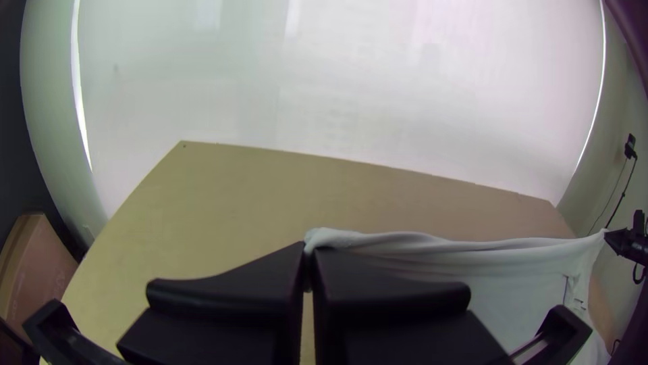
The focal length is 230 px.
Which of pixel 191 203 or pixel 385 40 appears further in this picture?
pixel 385 40

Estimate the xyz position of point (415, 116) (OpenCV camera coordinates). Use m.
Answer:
(0.226, -0.146, 0.445)

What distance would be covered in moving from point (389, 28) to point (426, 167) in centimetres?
32.9

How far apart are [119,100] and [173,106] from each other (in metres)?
0.178

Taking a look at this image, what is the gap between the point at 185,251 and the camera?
0.238m

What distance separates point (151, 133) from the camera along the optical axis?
465mm

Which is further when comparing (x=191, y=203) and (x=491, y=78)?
(x=491, y=78)

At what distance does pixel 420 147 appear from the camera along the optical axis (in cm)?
48.5

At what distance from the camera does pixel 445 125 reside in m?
0.452

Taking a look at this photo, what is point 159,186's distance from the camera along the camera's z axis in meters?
0.320

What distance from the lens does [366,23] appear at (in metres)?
0.343

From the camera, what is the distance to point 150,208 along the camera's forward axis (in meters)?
0.279

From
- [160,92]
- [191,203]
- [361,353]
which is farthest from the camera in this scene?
[160,92]

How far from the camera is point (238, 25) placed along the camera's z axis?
345mm

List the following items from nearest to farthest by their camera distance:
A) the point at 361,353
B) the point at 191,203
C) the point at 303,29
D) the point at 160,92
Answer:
the point at 361,353
the point at 191,203
the point at 303,29
the point at 160,92

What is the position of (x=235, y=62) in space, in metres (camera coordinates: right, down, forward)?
(-0.142, -0.236, 0.388)

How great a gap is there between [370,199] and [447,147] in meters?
0.279

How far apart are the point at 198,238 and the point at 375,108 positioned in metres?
0.394

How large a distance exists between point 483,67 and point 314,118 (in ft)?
1.360

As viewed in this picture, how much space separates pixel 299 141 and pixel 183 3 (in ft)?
1.287

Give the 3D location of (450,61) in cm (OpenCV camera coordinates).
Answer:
(29.5, -25.9, 37.0)

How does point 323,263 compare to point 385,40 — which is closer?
point 323,263

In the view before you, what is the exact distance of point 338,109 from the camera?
444mm
